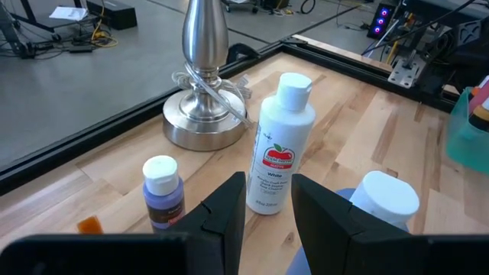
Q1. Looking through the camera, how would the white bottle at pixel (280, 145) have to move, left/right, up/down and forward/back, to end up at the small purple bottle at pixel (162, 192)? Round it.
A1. 10 centimeters left / 4 centimeters down / 2 centimeters back

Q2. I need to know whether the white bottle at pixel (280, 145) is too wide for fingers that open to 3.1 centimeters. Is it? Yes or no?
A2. Yes

